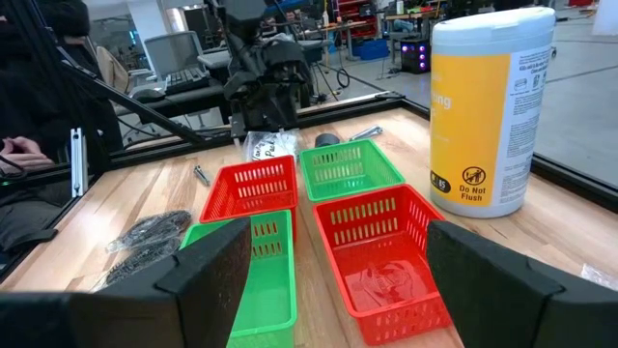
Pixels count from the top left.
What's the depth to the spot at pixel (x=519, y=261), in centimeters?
Roughly 7.2 centimeters from the viewpoint.
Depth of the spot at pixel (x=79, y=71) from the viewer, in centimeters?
61.7 centimeters, roughly.
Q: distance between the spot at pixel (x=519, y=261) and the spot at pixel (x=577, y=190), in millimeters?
About 417 millimeters.
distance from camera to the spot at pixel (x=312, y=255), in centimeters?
Close to 36.1 centimeters.
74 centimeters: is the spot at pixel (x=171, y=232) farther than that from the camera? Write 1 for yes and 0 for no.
0
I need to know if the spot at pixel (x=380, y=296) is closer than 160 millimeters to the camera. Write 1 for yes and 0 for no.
0
